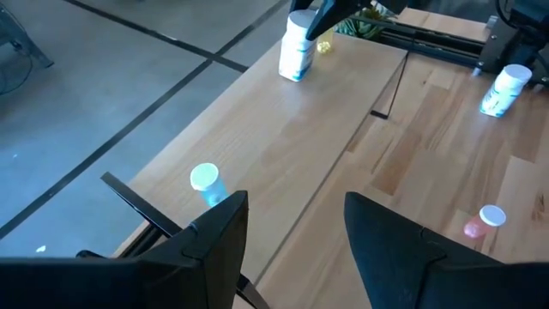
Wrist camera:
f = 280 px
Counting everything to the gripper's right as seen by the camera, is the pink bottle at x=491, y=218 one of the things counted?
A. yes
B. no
A
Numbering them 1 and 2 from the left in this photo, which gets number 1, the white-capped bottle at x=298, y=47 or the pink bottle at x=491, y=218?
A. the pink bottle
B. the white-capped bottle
B
